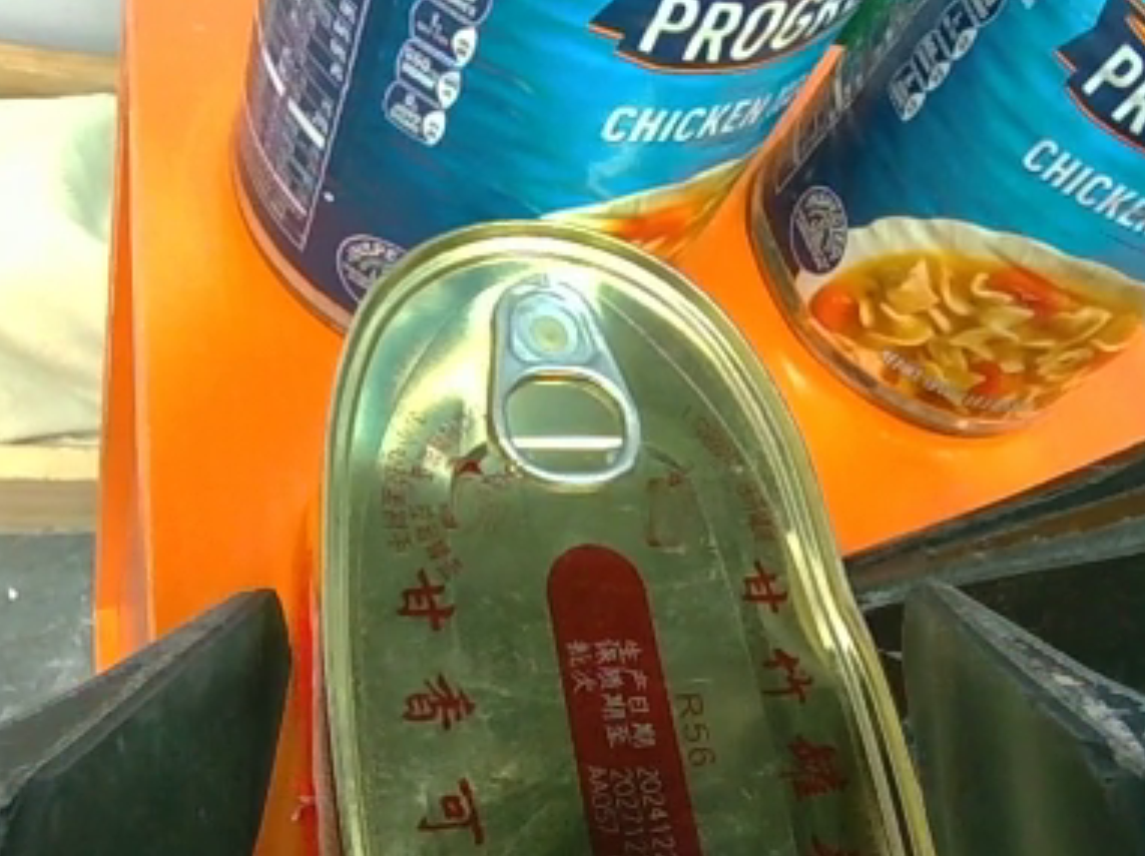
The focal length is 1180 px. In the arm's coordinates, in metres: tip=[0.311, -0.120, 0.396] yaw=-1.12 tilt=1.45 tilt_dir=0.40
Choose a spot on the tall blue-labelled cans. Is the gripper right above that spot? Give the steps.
Tall blue-labelled cans: pixel (620, 10)
Spot straight below the gripper: (587, 608)
Error right in the image ≈ -0.014 m (measured parallel to the ground, though from here the point appears right of the landing spot)
Error up in the image ≈ 0.051 m
Image right, in the arm's axes = (cos(yaw), sin(yaw)) = (cos(-1.12), sin(-1.12)) = (0.436, -0.900)
Image up, in the arm's axes = (-sin(yaw), cos(yaw)) = (0.900, 0.436)
Move = error right * image right + error up * image up = -0.014 * (0.436, -0.900) + 0.051 * (0.900, 0.436) = (0.040, 0.035) m
New position = tip + move = (0.311, -0.120) + (0.040, 0.035) = (0.351, -0.085) m
Length of the move = sqrt(0.040^2 + 0.035^2) = 0.053 m
Lined up (within 0.02 m)? 0.053 >= 0.02, so no
